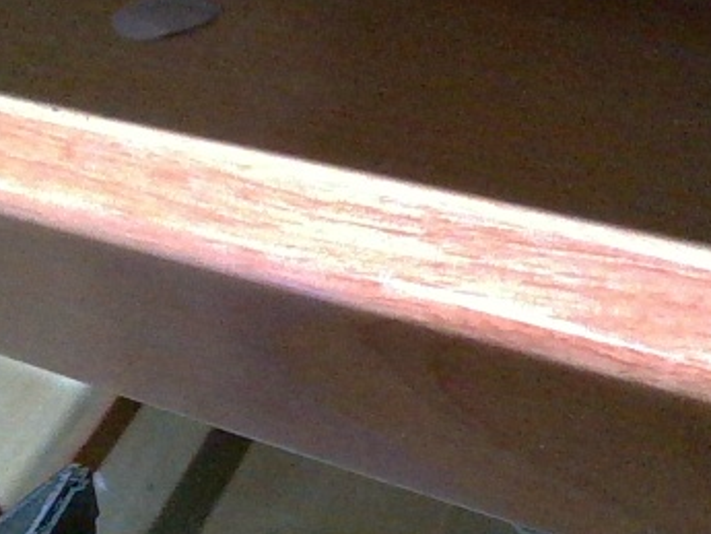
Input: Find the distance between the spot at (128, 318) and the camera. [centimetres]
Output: Around 13.8 cm.
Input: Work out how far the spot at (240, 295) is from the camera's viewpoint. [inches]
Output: I'd say 4.8 in.
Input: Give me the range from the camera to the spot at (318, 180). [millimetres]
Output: I'd estimate 134 mm.
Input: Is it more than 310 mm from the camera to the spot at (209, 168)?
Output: No.
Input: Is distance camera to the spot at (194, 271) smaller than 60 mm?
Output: No.
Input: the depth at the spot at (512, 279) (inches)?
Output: The camera is 4.5 in from the spot at (512, 279).
